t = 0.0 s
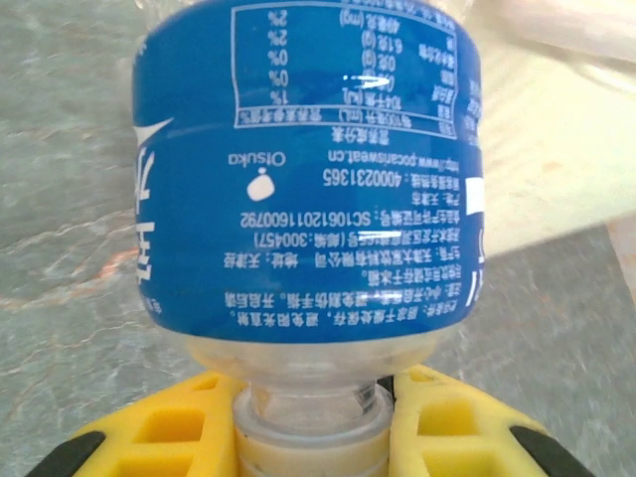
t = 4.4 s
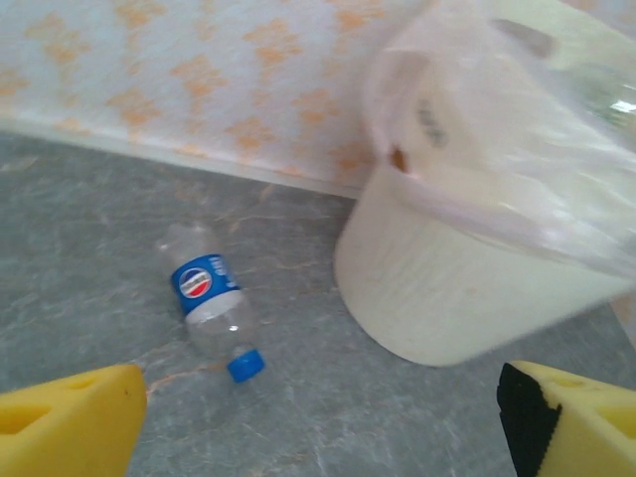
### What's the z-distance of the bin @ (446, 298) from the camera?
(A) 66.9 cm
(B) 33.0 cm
B

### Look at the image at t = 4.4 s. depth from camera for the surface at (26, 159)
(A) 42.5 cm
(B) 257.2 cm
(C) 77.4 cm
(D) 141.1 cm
A

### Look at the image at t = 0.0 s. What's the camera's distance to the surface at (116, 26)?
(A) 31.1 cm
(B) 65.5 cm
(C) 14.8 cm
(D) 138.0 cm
A

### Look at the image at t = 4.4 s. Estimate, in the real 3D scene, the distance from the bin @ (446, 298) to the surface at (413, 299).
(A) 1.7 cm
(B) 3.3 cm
B

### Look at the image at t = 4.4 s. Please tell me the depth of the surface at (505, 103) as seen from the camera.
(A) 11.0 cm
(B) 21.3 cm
B

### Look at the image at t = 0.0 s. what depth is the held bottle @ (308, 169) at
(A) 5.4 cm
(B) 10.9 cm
A

